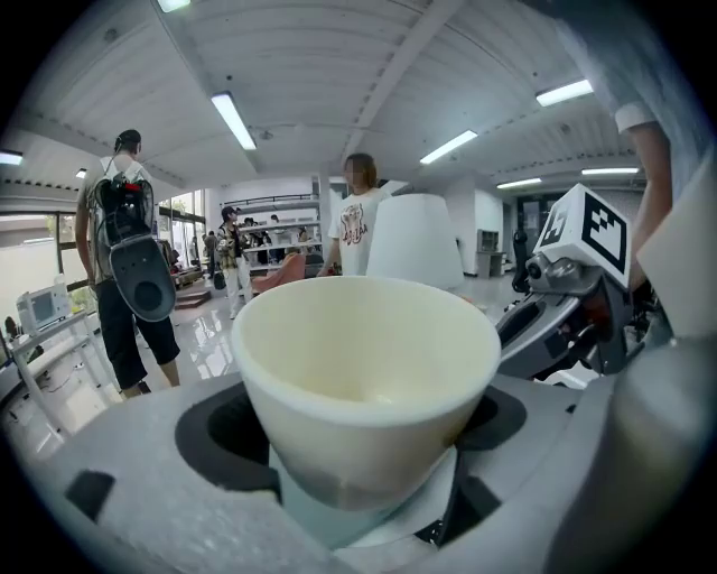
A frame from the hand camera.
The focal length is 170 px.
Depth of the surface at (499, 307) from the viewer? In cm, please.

~229.8 cm

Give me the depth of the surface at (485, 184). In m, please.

~3.605 m

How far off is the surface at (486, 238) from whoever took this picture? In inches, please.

~152.0 in

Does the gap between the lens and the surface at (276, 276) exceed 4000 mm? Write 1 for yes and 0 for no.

0

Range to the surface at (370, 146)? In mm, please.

~2655 mm

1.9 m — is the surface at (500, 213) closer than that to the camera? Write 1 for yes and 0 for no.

0

